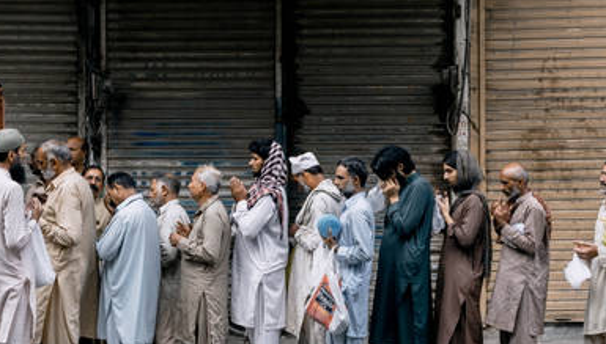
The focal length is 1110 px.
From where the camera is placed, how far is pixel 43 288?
26.8 feet

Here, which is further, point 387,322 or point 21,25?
point 21,25

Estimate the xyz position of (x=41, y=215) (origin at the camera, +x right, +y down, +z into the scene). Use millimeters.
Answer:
(-1879, 323, 8203)

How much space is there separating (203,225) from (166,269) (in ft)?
1.69

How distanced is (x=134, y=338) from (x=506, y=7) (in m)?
5.70

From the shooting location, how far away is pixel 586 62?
37.4ft

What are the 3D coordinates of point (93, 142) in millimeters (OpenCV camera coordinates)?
(-2164, -305, 11798)

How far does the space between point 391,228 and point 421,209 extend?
10.4 inches

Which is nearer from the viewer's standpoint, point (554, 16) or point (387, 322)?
point (387, 322)

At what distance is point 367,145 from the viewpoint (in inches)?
457

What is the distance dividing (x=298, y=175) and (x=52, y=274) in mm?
1882

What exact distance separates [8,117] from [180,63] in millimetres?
1885

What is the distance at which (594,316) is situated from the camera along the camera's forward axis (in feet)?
25.7

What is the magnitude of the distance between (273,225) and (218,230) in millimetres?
400

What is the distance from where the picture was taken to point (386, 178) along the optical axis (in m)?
8.15

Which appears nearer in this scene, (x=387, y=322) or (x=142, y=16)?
(x=387, y=322)

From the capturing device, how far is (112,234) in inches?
317

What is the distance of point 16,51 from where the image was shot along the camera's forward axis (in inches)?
473

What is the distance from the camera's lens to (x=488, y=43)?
11.5 m

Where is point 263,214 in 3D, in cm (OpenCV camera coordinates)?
(-28, 31, 803)

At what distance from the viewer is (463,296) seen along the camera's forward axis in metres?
7.90
